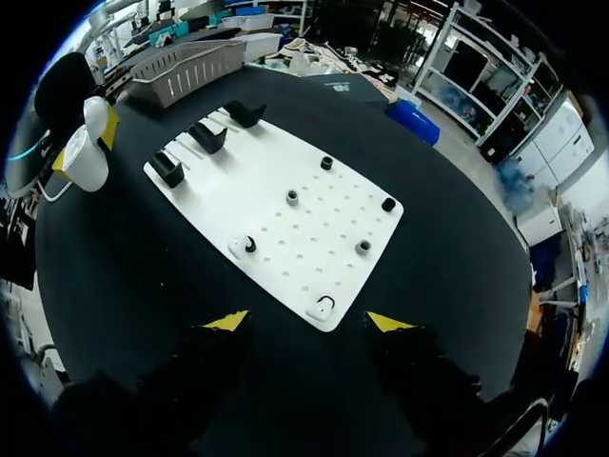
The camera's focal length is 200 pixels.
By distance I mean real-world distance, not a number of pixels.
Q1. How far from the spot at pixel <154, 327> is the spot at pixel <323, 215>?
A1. approximately 20.1 cm

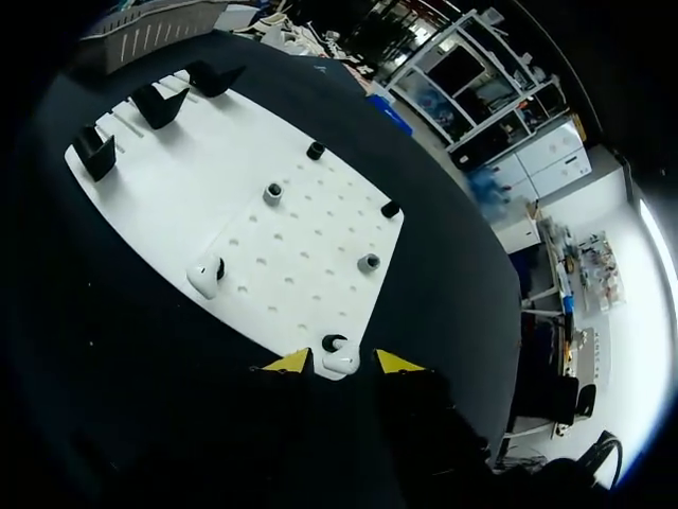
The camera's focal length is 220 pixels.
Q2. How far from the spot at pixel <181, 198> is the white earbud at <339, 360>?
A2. approximately 12.9 cm

